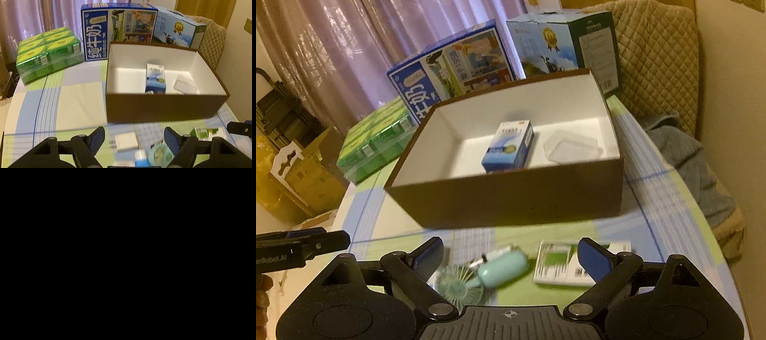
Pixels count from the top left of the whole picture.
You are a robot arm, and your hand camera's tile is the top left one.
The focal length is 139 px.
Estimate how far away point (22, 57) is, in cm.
36.5
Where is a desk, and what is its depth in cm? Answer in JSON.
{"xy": [64, 107], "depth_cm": 37.7}
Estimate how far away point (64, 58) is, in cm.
45.5
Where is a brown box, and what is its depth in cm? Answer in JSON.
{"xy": [163, 105], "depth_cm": 32.4}
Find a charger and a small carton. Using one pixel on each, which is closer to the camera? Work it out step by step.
Charger: pixel (126, 141), depth ≈ 31.0 cm
Small carton: pixel (155, 79), depth ≈ 44.5 cm
Comparison: 31.0 < 44.5
Closer: charger
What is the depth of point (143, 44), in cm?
45.6
